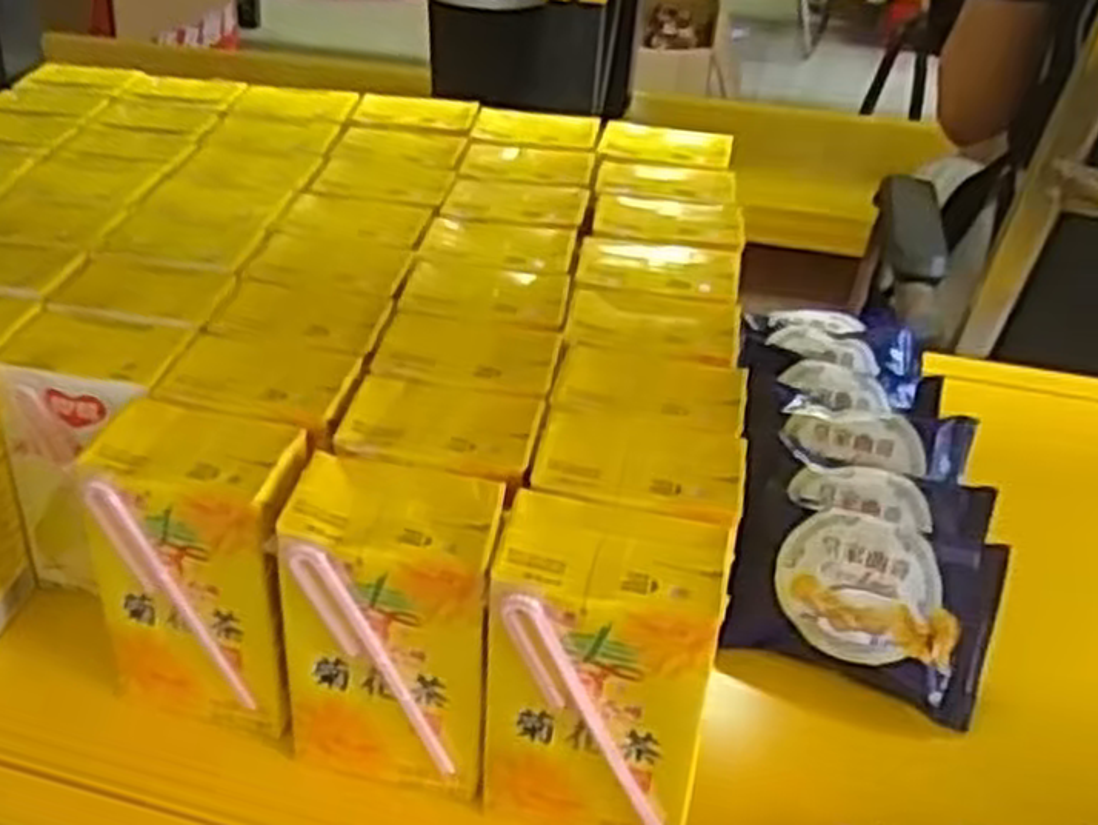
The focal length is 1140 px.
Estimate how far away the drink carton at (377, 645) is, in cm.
36.6
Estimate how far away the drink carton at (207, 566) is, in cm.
38.6
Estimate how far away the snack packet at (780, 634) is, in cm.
42.4
